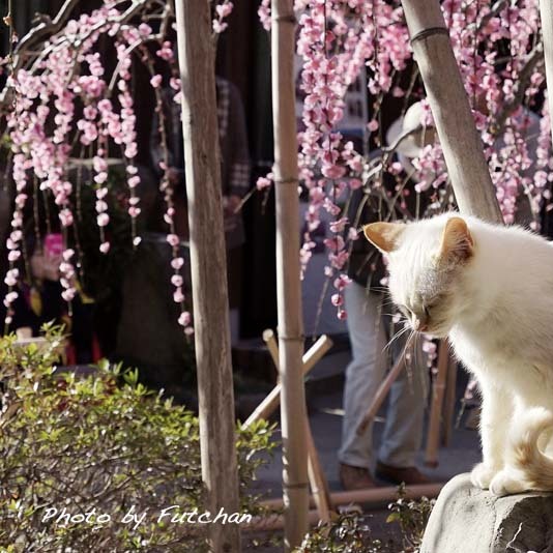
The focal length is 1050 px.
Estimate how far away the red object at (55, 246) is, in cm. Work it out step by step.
Edge pixels: (54, 232), (54, 256)
True size ≈ 14.1 cm
Apparent size = 256 − 232 = 24 px
Depth = focal length × true size / apparent size = 1050 × 14.1 / 24 = 616.9 cm
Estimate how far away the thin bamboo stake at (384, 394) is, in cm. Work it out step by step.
Edge pixels: (409, 344), (357, 435)
True size ≈ 48.4 cm
Apparent size = √((409 − 357)² + (435 − 344)²) = 105 px
Depth = focal length × true size / apparent size = 1050 × 48.4 / 105 = 484.0 cm
